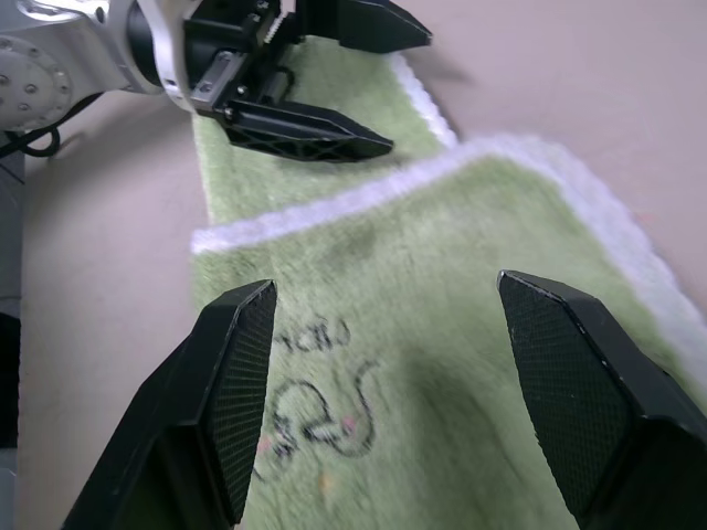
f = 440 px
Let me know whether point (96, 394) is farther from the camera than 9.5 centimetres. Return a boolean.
True
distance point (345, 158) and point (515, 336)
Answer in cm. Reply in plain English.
My estimate is 12.6 centimetres.
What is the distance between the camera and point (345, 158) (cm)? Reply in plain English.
19.7 centimetres or so.
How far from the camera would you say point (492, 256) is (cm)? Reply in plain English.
15.8 centimetres.
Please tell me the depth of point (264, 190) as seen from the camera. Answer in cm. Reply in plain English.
Depth: 21.1 centimetres.
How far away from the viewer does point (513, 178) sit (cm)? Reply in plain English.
Maybe 17.6 centimetres.
